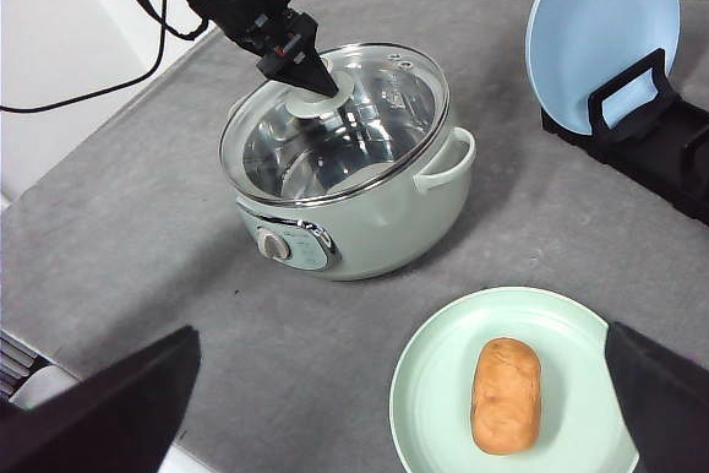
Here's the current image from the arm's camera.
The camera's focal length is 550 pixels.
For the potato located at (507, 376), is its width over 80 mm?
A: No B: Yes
A: No
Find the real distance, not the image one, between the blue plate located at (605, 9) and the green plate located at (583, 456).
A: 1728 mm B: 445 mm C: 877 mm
B: 445 mm
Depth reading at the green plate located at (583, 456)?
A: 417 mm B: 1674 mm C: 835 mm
A: 417 mm
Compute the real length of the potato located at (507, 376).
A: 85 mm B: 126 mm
A: 85 mm
